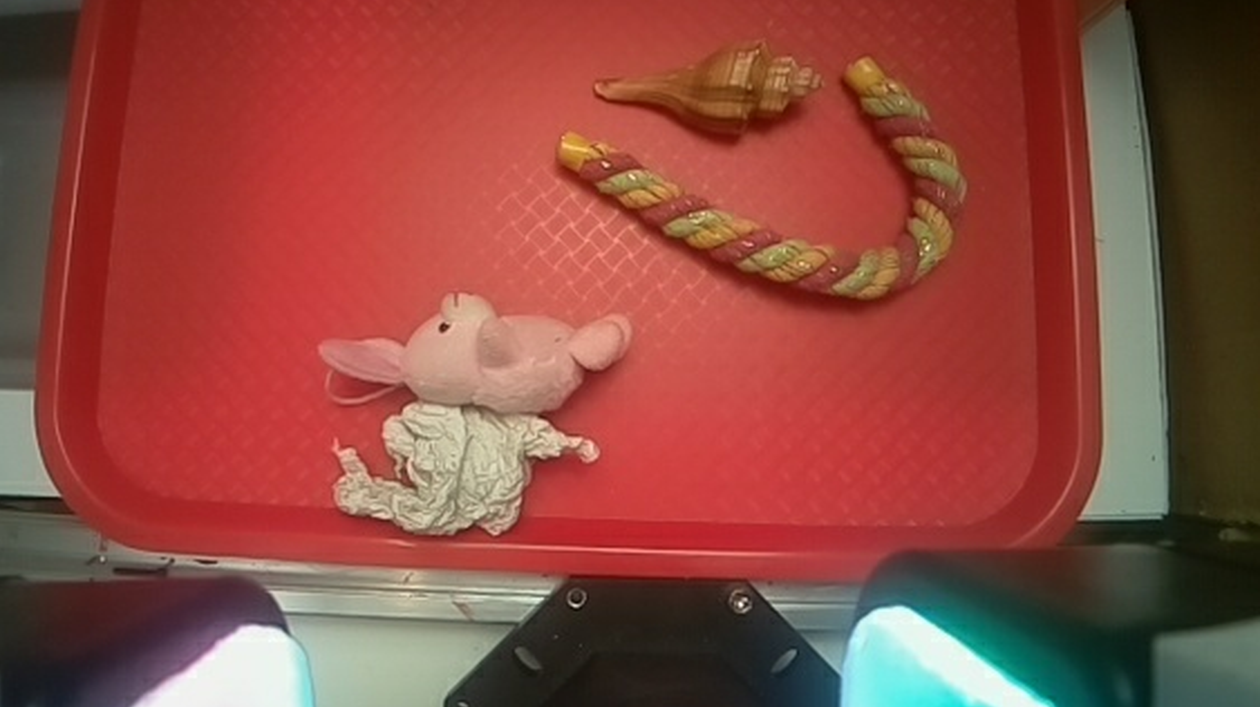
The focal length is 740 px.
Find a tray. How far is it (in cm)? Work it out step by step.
Location: (278, 70)
Endpoints: (58, 190), (1085, 213)
Apparent size = sqrt((1085 - 58)^2 + (213 - 190)^2) = 1027 px
Real size: about 42.7 cm
Distance from the camera = focal length * real size / apparent size = 740 * 42.7 / 1027 = 30.8 cm
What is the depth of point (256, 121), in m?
0.32
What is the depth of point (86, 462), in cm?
29.7
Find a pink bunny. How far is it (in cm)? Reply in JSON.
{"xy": [486, 356], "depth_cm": 26.0}
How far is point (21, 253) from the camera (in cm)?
31.9
